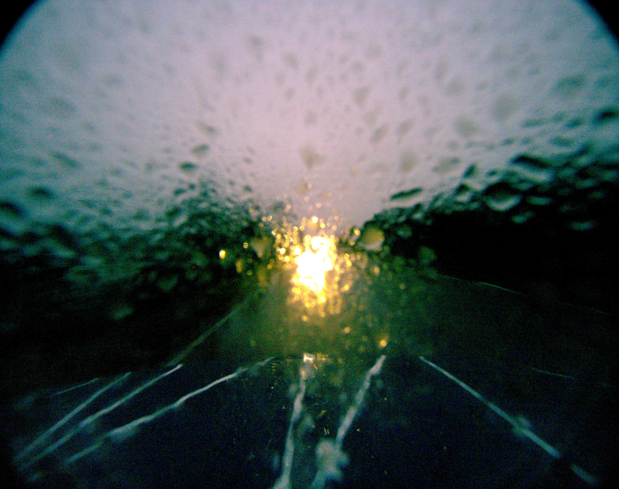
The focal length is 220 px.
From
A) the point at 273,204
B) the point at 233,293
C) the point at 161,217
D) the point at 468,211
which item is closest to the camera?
the point at 233,293

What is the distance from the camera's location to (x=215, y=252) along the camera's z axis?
54.4ft

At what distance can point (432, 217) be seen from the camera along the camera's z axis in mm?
21920

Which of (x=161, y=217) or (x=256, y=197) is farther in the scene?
(x=256, y=197)

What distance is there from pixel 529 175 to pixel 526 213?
2.46 meters

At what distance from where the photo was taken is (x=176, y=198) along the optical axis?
14078 millimetres

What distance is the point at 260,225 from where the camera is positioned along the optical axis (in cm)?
2917

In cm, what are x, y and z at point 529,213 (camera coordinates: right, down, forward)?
(1107, -167, 1100)

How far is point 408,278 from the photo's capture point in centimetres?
994

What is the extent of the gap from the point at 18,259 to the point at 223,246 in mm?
14774

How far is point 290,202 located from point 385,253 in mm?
40485

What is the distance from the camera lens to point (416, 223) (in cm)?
2346

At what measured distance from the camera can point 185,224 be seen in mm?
14227

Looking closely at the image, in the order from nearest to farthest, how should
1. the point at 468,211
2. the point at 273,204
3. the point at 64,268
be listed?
the point at 468,211 → the point at 64,268 → the point at 273,204

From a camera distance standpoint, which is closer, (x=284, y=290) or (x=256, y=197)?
(x=284, y=290)

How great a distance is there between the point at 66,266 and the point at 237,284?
21003mm

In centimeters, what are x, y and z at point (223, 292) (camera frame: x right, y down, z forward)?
(-315, 165, 784)

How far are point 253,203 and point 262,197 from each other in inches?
112

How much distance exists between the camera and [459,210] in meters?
17.3

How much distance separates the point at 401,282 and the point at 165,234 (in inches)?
546

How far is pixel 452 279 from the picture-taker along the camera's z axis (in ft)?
30.5

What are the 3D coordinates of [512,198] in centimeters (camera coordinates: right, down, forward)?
(1120, -268, 1209)

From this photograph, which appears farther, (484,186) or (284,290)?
(484,186)
